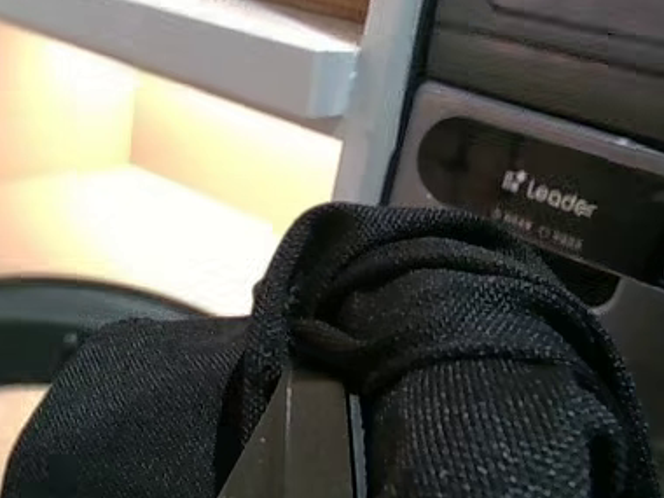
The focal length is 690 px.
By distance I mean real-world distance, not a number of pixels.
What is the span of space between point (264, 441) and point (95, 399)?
0.040m

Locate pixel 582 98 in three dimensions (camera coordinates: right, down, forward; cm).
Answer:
(12.6, -7.5, 35.6)

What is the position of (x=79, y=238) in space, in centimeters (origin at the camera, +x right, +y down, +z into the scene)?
(-35.9, -1.4, 95.8)

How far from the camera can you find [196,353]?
0.120 meters

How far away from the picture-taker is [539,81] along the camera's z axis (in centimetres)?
36.6

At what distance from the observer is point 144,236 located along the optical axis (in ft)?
3.308

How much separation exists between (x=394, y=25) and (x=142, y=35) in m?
0.164

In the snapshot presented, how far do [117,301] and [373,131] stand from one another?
178mm

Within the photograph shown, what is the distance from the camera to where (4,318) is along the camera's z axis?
1.213 feet

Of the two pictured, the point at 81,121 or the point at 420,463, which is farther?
the point at 81,121

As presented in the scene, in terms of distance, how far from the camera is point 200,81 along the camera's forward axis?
0.419m

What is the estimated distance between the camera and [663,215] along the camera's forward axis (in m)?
0.347

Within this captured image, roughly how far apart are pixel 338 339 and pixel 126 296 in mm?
316

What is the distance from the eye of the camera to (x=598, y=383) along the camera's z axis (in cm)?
10.8

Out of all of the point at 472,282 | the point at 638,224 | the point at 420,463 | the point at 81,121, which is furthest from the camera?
the point at 81,121

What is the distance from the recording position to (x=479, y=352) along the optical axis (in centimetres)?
9.1

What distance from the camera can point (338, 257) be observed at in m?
0.117

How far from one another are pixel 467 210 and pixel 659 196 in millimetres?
101

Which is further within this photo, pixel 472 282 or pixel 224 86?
pixel 224 86

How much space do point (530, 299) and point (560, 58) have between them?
28.6cm

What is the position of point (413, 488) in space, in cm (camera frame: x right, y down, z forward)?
(0.9, 2.6, 7.4)

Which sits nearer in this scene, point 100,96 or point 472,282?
point 472,282

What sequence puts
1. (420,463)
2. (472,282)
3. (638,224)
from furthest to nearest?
(638,224), (472,282), (420,463)
